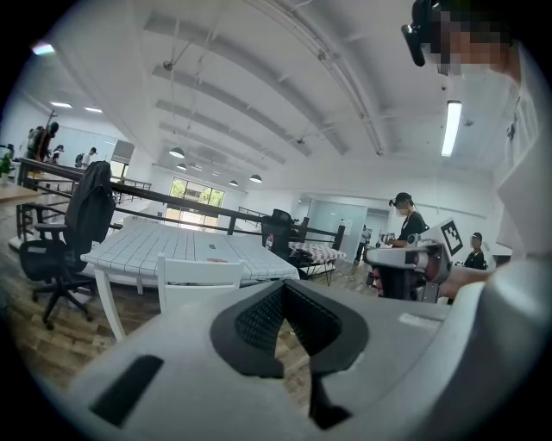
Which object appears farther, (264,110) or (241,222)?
(241,222)

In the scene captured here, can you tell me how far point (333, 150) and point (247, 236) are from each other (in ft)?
12.949

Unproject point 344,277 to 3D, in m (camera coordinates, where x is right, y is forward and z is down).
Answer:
(1.668, 2.982, 1.513)

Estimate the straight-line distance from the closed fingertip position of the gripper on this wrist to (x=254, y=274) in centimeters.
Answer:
69.1

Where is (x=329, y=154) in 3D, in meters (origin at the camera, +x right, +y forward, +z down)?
(1.731, 4.136, -2.262)

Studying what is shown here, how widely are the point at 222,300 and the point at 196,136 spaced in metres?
6.053

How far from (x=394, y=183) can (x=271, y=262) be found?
148.17 inches

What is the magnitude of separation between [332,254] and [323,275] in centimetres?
126.2

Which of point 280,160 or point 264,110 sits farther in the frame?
point 280,160

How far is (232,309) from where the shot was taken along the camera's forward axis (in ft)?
0.209

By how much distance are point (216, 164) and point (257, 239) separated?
5.985 metres

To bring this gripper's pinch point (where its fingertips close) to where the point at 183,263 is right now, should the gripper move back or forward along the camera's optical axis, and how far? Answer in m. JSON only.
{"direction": "forward", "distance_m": 0.315}

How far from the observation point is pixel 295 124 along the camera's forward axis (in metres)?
3.236

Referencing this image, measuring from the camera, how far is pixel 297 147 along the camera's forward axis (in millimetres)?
4215

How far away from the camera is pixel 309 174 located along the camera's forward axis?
473.7 cm

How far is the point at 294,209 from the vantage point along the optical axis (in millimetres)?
4990

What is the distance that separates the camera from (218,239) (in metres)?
1.131

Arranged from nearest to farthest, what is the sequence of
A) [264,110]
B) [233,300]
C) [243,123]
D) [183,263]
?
[233,300] < [183,263] < [264,110] < [243,123]

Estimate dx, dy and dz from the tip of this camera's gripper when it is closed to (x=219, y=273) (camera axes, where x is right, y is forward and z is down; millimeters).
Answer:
(-273, 413, 188)

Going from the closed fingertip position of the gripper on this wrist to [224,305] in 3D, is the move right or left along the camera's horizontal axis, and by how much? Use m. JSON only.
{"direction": "left", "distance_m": 0.041}

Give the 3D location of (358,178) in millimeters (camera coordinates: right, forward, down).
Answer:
(2369, 3487, -1216)

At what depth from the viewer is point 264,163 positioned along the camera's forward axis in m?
5.836

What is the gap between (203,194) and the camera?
5.501m

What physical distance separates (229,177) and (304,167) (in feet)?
12.525

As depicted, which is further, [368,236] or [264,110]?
[368,236]

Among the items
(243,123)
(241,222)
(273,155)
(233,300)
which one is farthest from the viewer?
(241,222)

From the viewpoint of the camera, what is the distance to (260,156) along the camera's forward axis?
5287 mm
